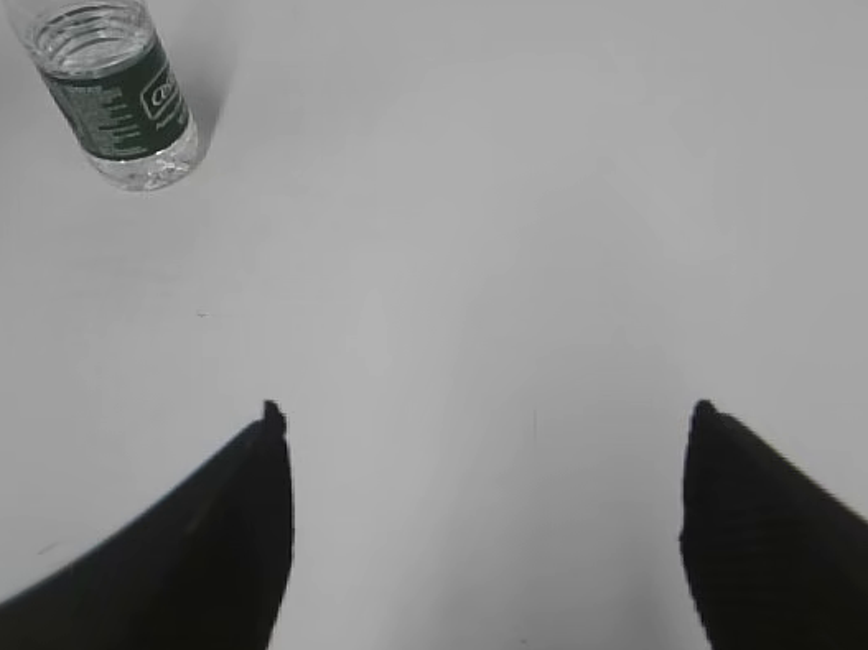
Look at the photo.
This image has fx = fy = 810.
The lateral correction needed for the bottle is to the left.
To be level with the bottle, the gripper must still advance 29.8 cm.
